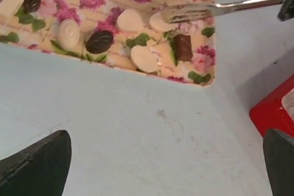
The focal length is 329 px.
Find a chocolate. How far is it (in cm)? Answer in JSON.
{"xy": [100, 40], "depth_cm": 40.0}
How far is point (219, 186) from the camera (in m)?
0.43
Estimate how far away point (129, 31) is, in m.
0.42
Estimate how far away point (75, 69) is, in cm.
39.4
